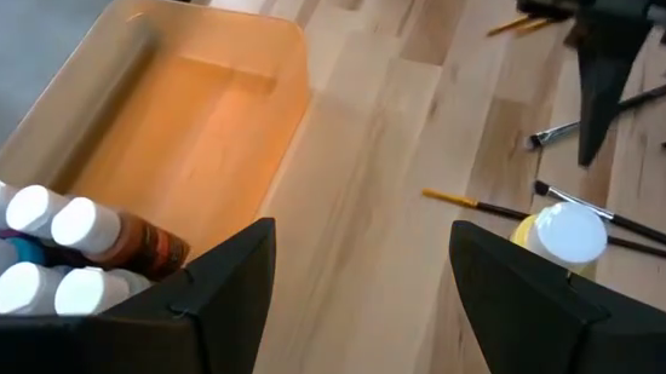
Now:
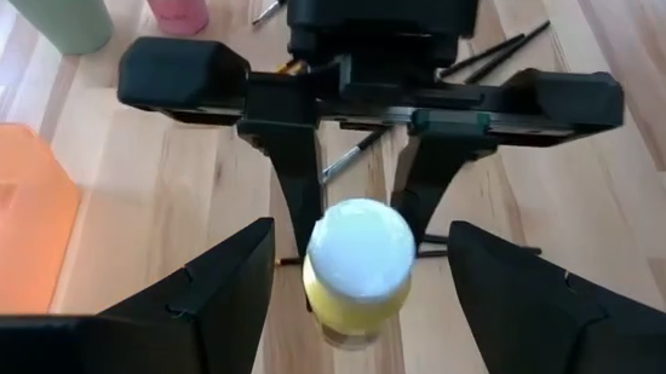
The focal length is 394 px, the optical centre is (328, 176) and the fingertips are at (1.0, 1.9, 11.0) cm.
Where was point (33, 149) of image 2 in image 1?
[297, 47]
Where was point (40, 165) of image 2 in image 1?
[297, 63]
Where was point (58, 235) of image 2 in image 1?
[290, 128]
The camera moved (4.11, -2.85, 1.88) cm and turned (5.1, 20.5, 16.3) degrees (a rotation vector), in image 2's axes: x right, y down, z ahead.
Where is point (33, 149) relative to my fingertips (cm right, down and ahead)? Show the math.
Match in image 1: (297, 47)
Lens distortion: small
Without the rotation = (297, 47) rotated by (-5.1, -20.5, -16.3) degrees = (114, 109)
Shift in x = 114 - 33 = 81 px
Pixels from centre = 114 - 328 = -214 px
Depth = (focal length * move right - pixels from centre * move ahead) / shift = (394 * 4.11 - (-214) * 1.88) / 81 = (1619.34 - (-402.32)) / 81 = 2021.66 / 81 = 25.0 cm
Right of the camera: about -19.0 cm
Down from the camera: about -1.8 cm
From the fingertips = (right, down, depth) - fingertips = (-19.0, -1.8, 25.0) - (1.0, 1.9, 11.0) = (-20.0, -3.7, 14.0) cm
Between the fingers? no
